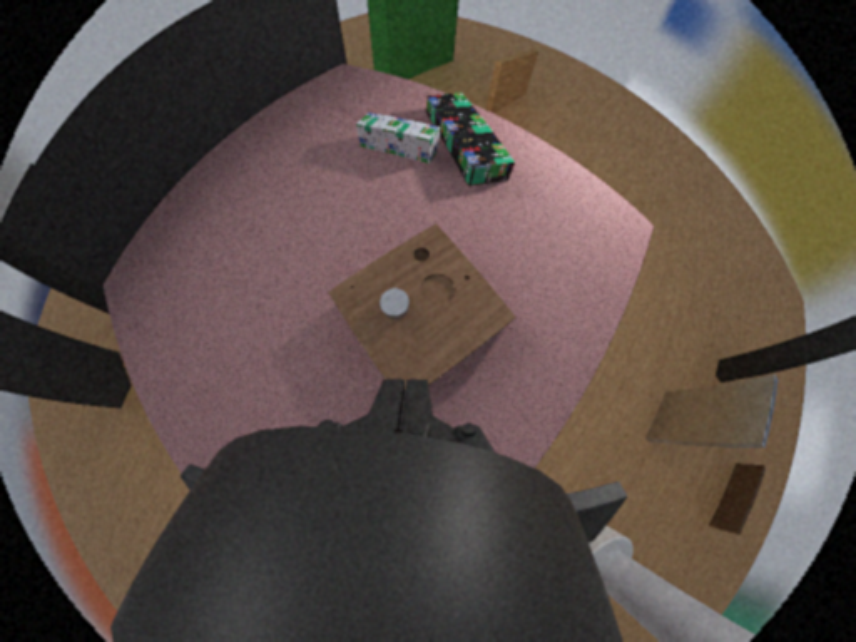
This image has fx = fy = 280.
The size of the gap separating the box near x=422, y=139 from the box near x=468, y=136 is 15 millimetres.
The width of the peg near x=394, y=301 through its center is 26 millimetres.
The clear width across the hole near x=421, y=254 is 17 millimetres.
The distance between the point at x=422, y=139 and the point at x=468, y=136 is 69 millimetres.
